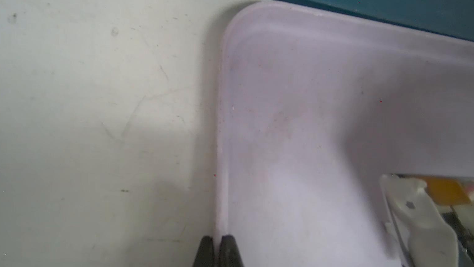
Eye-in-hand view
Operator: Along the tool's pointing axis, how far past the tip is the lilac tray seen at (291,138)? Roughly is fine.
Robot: 3 cm
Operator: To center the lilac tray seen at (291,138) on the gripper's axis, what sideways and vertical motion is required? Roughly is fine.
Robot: right by 4 cm, up by 3 cm
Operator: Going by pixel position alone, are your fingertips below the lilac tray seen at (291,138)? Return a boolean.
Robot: true
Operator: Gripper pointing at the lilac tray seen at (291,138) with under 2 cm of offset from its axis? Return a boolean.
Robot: false
